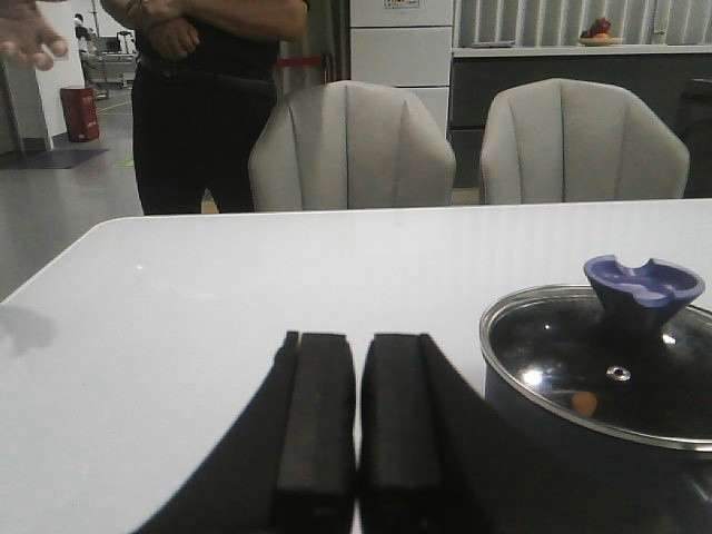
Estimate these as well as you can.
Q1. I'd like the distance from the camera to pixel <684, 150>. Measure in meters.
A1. 1.185m

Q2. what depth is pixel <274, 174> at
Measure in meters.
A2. 1.210m

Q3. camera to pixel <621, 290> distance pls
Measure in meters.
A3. 0.292m

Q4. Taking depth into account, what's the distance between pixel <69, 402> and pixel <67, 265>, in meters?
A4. 0.309m

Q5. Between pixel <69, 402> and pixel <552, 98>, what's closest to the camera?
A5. Pixel <69, 402>

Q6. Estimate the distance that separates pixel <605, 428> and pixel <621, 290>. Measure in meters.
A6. 0.074m

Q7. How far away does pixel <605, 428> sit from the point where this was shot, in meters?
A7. 0.259m

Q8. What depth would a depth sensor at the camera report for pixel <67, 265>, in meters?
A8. 0.683m

